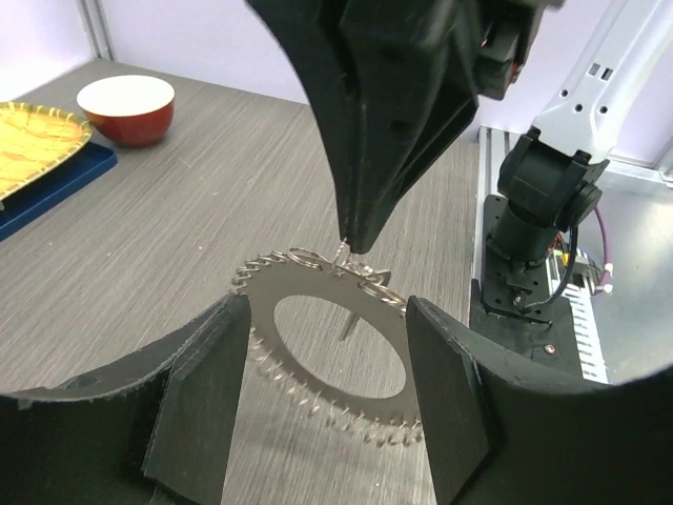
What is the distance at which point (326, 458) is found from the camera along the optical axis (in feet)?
0.998

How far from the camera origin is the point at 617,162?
2.146 feet

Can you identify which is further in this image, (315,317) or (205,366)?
(315,317)

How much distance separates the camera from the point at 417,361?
0.438 ft

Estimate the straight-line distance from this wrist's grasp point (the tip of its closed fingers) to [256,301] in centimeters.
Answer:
9.8

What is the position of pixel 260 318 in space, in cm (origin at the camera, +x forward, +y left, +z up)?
(25.0, 4.7, -3.8)

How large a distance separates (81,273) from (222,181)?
0.198 metres

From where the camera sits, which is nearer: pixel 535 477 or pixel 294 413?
pixel 535 477

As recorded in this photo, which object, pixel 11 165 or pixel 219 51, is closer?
pixel 11 165

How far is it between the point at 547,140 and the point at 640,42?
92 millimetres

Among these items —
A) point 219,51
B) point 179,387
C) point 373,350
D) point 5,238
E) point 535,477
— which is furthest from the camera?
point 219,51

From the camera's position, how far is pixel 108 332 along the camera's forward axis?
360 mm

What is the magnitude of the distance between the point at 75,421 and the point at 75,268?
42.2 centimetres

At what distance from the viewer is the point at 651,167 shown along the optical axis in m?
0.654

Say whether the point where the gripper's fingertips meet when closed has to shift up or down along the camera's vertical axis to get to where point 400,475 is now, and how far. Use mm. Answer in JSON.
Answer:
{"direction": "down", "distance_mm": 143}

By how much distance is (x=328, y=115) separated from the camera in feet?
0.431

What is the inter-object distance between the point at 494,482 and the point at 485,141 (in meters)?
0.666

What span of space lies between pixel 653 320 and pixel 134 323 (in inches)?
20.43

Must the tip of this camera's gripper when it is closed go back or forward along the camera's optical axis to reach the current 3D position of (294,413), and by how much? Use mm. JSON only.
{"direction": "forward", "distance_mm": 175}

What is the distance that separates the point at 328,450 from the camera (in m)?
0.308

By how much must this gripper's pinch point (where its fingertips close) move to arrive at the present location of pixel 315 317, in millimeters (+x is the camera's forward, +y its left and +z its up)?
(243, 17, -41)

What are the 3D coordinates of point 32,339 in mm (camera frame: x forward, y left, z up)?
(348, 260, -72)

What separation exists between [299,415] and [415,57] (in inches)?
11.62

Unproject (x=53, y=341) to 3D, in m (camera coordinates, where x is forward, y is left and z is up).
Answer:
(0.348, 0.242, -0.074)

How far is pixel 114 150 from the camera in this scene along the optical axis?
1.804ft

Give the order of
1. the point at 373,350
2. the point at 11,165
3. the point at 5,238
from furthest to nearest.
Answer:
the point at 11,165 > the point at 5,238 > the point at 373,350

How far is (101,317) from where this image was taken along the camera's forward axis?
0.370 m
